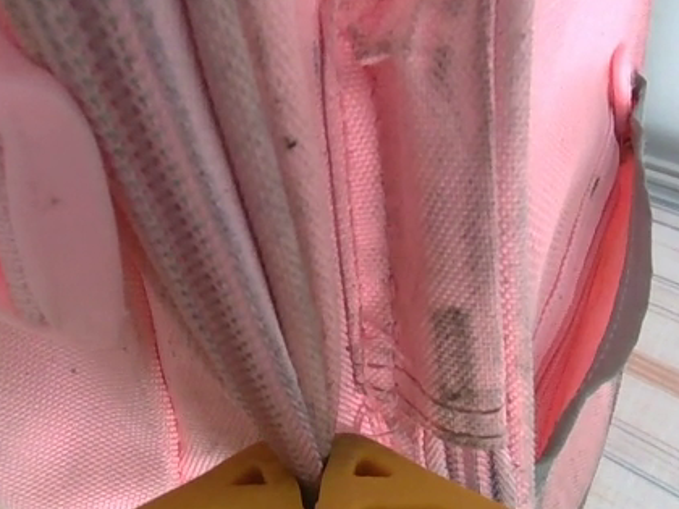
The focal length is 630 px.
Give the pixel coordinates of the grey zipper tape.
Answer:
(306,433)

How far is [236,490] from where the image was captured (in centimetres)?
7.6

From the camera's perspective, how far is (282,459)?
0.272ft

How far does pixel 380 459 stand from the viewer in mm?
85

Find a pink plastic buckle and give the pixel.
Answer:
[63, 196]

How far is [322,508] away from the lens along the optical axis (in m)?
0.071
